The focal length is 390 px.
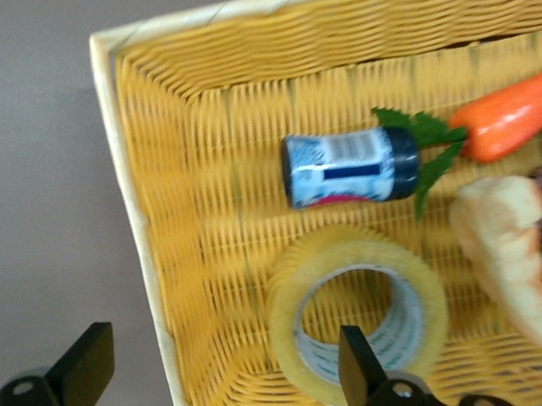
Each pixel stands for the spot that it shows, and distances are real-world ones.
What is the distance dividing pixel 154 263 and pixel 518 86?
9.78 inches

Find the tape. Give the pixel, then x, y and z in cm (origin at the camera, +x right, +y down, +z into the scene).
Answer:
[356,312], at (6.2, 8.0, 28.5)

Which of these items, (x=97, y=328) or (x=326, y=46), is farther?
(x=326, y=46)

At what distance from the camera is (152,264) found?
221 millimetres

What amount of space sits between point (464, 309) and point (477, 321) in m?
0.012

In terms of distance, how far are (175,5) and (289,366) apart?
251 mm

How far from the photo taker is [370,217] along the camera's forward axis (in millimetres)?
275

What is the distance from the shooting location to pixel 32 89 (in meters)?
0.254

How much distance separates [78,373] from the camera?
119 mm

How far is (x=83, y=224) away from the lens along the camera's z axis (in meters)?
0.269

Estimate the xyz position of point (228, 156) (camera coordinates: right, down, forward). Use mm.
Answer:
(-30, -32, 263)

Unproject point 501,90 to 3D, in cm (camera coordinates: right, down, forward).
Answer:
(14.7, -7.2, 24.8)

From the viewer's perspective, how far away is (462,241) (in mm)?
257

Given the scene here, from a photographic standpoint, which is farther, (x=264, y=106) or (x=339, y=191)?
(x=264, y=106)

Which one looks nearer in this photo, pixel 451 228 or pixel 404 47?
pixel 404 47

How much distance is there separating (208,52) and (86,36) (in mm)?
99

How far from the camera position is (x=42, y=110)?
25.7 cm

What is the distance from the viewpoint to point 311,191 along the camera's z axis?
0.229 m
